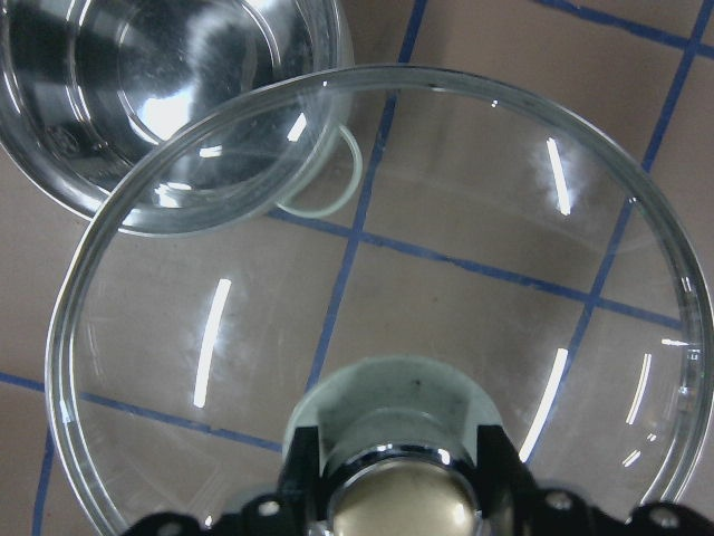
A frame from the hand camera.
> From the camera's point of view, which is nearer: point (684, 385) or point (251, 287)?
It's point (684, 385).
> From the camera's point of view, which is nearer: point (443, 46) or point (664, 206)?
It's point (664, 206).
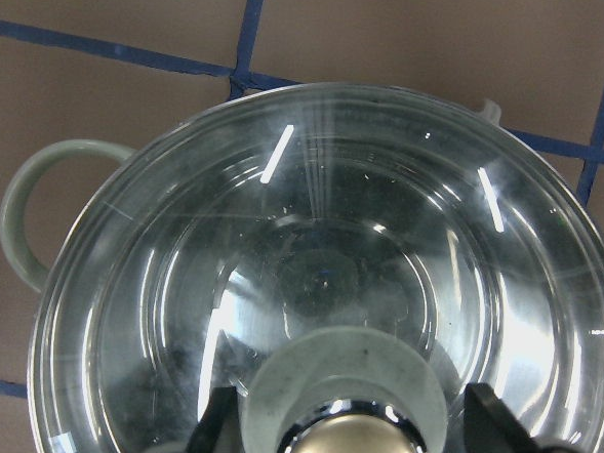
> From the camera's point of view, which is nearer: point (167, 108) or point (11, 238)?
It's point (11, 238).
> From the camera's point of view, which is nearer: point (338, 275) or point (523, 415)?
It's point (523, 415).
